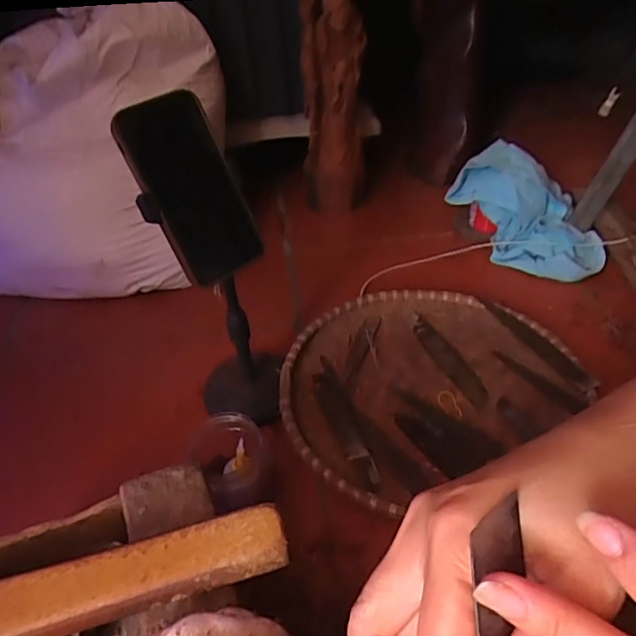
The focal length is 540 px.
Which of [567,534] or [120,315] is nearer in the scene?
[567,534]

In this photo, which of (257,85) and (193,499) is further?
(257,85)

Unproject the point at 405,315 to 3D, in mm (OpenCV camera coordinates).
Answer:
(116, -3, 720)

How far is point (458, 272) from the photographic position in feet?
2.581

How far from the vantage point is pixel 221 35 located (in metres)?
0.966

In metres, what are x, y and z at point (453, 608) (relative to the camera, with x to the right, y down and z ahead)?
(0.044, 0.095, 0.178)

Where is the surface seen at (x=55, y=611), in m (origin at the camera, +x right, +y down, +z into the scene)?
(-0.154, 0.173, 0.318)

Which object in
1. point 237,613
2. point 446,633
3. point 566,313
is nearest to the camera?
point 446,633

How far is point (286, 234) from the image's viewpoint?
959 mm

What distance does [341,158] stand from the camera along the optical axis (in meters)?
0.942

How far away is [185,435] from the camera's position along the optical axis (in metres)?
0.618

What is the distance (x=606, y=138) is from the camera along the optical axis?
98.9cm

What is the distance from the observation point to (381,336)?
0.699 metres

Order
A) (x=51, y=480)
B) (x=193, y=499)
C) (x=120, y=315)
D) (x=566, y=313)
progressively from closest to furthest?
(x=193, y=499) → (x=51, y=480) → (x=566, y=313) → (x=120, y=315)

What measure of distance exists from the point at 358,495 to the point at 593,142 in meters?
0.828

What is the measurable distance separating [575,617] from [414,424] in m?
0.433

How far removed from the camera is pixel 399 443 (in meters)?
0.566

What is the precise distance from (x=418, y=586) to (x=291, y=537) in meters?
0.324

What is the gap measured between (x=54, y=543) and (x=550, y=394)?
0.497m

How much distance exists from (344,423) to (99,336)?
0.403 metres

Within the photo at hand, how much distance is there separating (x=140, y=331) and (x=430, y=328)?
408 mm

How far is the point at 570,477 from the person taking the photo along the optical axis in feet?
0.617

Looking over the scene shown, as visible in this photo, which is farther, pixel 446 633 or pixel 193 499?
pixel 193 499
